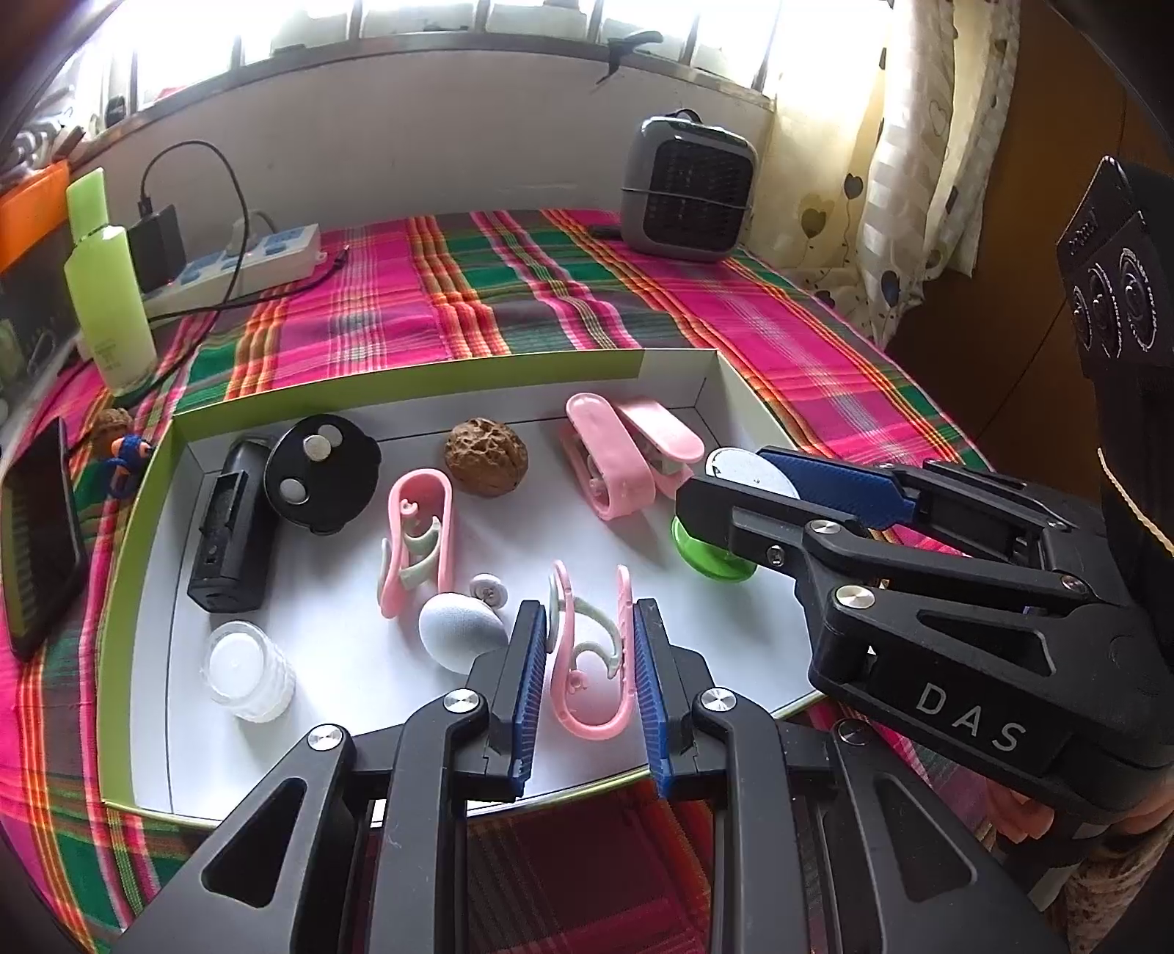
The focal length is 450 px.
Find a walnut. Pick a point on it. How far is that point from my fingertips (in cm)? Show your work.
Where the fingertips would meet: at (585, 616), depth ≈ 13.1 cm
Walnut: at (486, 459), depth ≈ 14.9 cm
Ahead = object depth - fingertip depth = 14.9 - 13.1 = 1.8 cm
Right of the fingertips ≈ -3.3 cm
Down from the fingertips ≈ -4.8 cm
Total distance = √(ahead² + right² + down²) = √(1.8² + (-3.3)² + (-4.8)²) = 6.1 cm
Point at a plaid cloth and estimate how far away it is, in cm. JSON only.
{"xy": [486, 282], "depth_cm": 28.2}
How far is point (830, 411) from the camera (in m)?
0.24
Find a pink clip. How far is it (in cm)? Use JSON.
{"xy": [569, 680], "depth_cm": 10.7}
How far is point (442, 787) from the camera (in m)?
0.06
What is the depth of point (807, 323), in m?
0.33
